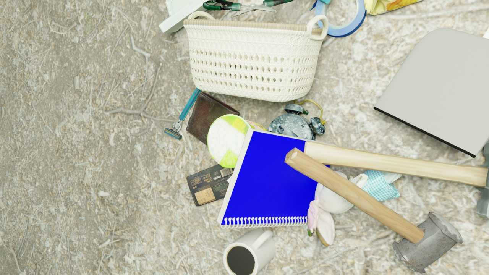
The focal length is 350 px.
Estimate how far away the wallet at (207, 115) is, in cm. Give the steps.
Opposite edges: (221, 101), (198, 139)
Actual size across the view: about 9.7 cm
Size in pixels = sqrt((221 - 198)^2 + (139 - 101)^2) = 44 px
Distance = focal length * actual size / size in pixels = 350 * 9.7 / 44 = 77.2 cm
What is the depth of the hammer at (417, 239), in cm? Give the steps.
Opposite edges: (293, 148), (429, 265)
Actual size across the view: about 27.5 cm
Size in pixels = sqrt((429 - 293)^2 + (265 - 148)^2) = 179 px
Distance = focal length * actual size / size in pixels = 350 * 27.5 / 179 = 53.8 cm
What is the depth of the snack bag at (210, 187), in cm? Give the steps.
Opposite edges: (188, 186), (233, 169)
Actual size across the view: about 10.6 cm
Size in pixels = sqrt((233 - 188)^2 + (186 - 169)^2) = 48 px
Distance = focal length * actual size / size in pixels = 350 * 10.6 / 48 = 77.3 cm
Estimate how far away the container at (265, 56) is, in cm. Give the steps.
Opposite edges: (184, 27), (327, 33)
Actual size across the view: about 25.9 cm
Size in pixels = sqrt((327 - 184)^2 + (33 - 27)^2) = 143 px
Distance = focal length * actual size / size in pixels = 350 * 25.9 / 143 = 63.4 cm
